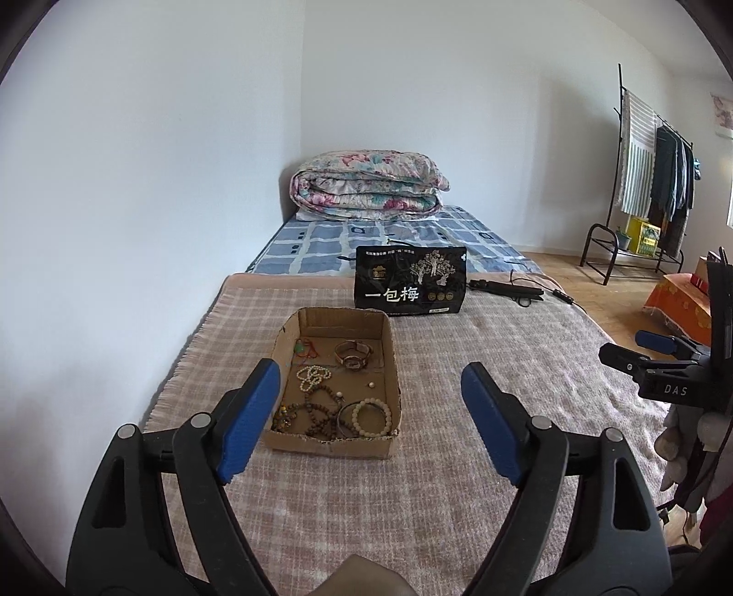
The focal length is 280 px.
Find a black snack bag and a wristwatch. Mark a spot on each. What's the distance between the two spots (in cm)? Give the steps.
Black snack bag: at (398, 280), depth ≈ 57.0 cm
Wristwatch: at (357, 361), depth ≈ 43.9 cm
Offset across the image ≈ 15.3 cm
Depth offset = 57.0 - 43.9 = 13.1 cm
Distance = sqrt(offset across the image^2 + depth offset^2) = sqrt(15.3^2 + 13.1^2) = 20.1 cm
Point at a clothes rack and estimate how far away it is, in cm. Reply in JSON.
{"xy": [609, 245], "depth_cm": 154.0}
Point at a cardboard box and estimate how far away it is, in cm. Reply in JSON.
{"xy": [326, 328], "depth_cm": 51.4}
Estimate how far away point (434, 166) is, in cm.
119.8
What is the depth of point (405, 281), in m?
0.57
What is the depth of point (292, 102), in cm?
120.3
